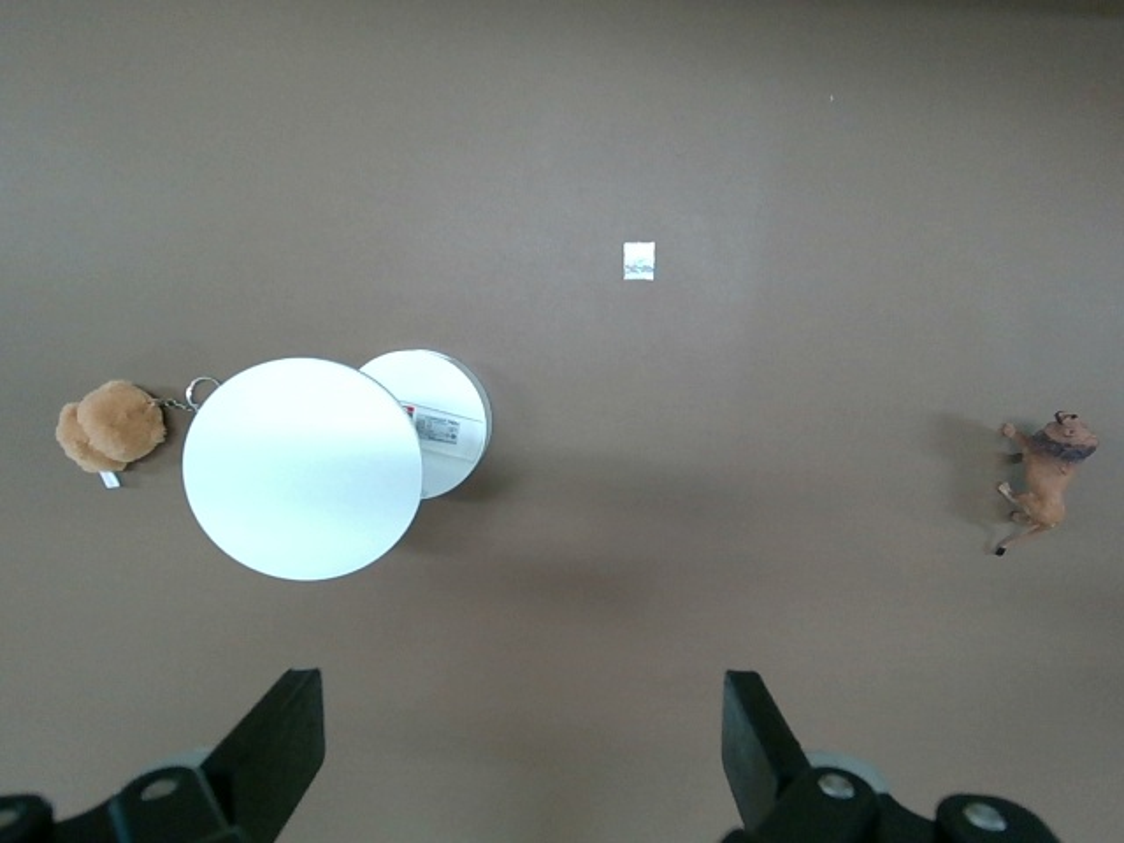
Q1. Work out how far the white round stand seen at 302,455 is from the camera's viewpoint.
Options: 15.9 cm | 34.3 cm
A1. 34.3 cm

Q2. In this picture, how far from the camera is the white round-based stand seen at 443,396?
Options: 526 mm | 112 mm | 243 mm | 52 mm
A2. 526 mm

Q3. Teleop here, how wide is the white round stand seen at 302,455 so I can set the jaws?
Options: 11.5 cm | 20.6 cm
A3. 11.5 cm

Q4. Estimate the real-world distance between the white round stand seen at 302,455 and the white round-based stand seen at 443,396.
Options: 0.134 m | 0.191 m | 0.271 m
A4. 0.191 m

